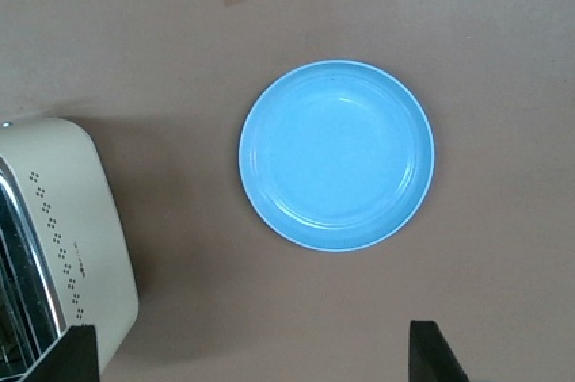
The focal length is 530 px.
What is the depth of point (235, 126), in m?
0.55
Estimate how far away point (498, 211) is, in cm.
56.4
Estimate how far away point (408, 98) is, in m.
0.53
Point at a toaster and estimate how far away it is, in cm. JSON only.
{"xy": [7, 210], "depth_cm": 38.2}
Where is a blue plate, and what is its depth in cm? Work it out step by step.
Pixel: (335, 151)
Edge pixels: (239, 155), (433, 155)
Size in pixels = 433 − 239 = 194 px
True size ≈ 19.7 cm
Distance = focal length × true size ÷ size in pixels = 530 × 19.7 ÷ 194 = 53.8 cm
